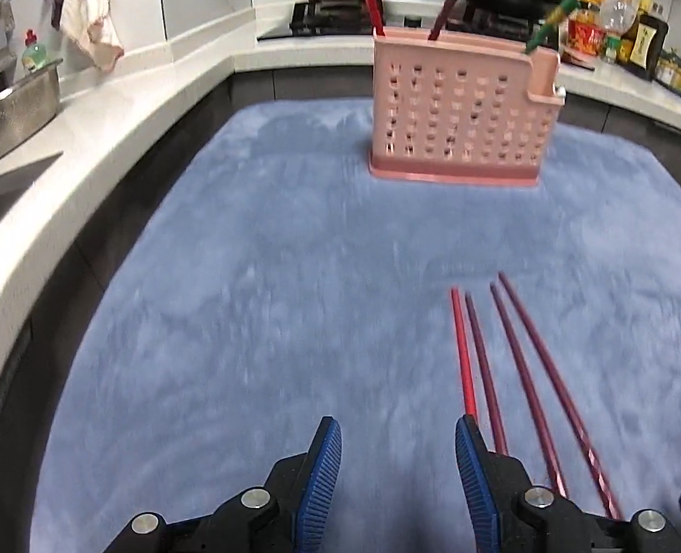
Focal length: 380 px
How far does the camera sit from pixel [164, 503]?
=> Roughly 17.9 cm from the viewpoint.
How far does the camera sit from pixel [565, 443]?
=> Roughly 18.7 cm from the viewpoint.
How far does the camera sit from pixel [544, 343]?
=> Roughly 23.8 cm from the viewpoint.
How far does the camera sit from pixel [429, 219]?
=> Roughly 33.3 cm from the viewpoint.
